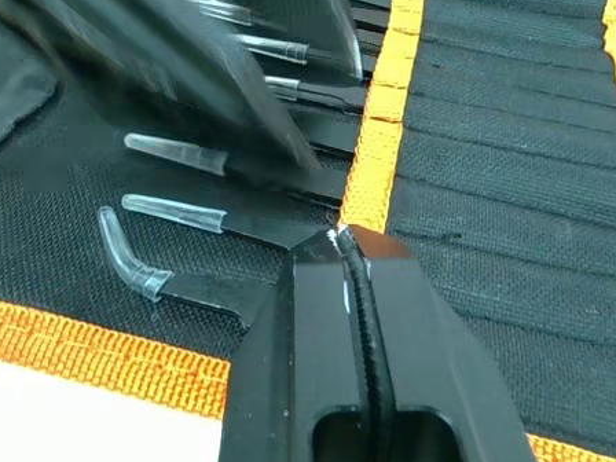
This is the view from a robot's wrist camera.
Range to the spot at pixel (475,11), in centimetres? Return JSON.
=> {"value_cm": 17.1}
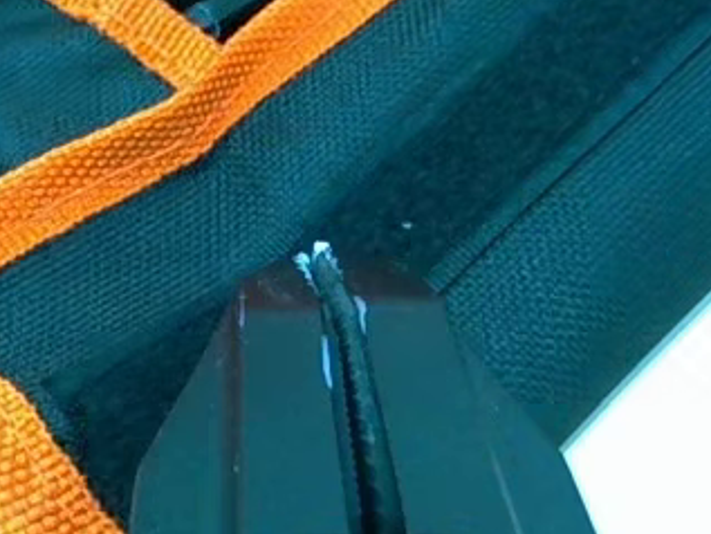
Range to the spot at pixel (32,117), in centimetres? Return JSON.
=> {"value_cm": 10.9}
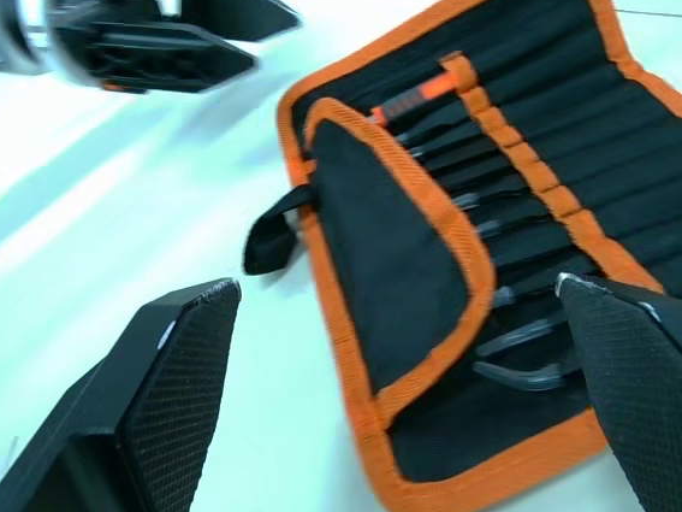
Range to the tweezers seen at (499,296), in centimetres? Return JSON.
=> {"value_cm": 15.0}
